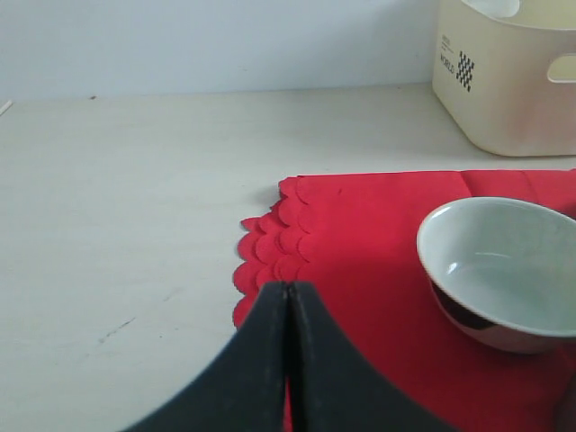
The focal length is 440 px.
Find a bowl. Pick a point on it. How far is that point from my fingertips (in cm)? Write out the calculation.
Where the fingertips would meet: pixel (292, 314), depth ≈ 12.0 cm
Bowl: pixel (499, 271), depth ≈ 32.8 cm
Forward = object depth - fingertip depth = 32.8 - 12.0 = 20.8 cm
Right of the fingertips ≈ 15.4 cm
Down from the fingertips ≈ 2.3 cm
Total distance = sqrt(forward^2 + right^2 + down^2) = sqrt(20.8^2 + 15.4^2 + 2.3^2) = 26.0 cm
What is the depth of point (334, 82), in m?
0.672
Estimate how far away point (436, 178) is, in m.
0.435
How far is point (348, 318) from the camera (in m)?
0.308
